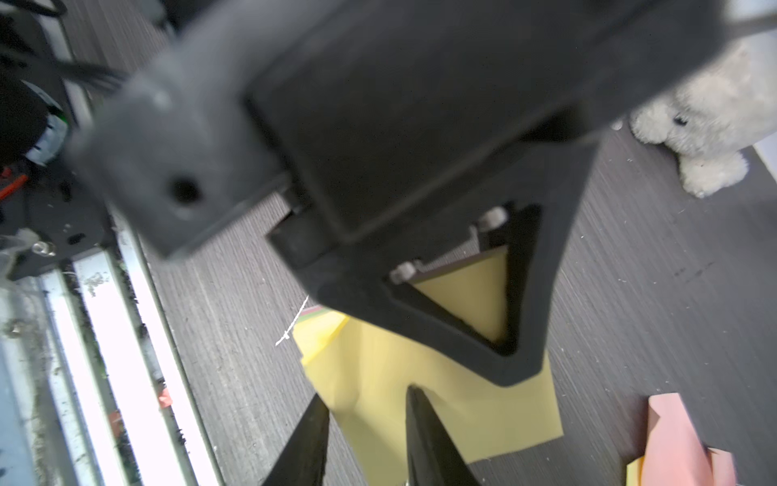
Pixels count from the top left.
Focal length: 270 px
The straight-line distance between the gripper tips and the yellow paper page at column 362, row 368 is 1.5 centimetres.
